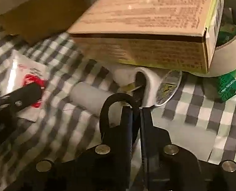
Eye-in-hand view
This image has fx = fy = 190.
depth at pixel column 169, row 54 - 101 millimeters.
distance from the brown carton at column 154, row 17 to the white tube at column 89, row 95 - 92 millimeters.
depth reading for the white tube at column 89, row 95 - 166 millimeters.
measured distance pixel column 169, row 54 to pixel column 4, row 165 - 191 millimeters.
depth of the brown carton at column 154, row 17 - 100 millimeters.
